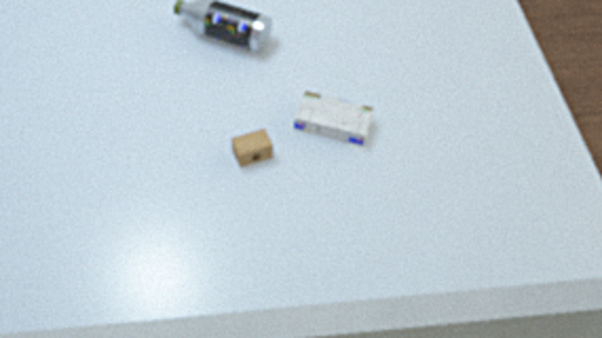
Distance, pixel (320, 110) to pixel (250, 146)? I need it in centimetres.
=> About 14.3 cm.
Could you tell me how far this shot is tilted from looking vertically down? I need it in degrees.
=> About 37°.
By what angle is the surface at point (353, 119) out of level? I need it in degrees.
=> About 1°.
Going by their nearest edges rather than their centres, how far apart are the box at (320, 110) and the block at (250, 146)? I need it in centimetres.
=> About 5.6 cm.
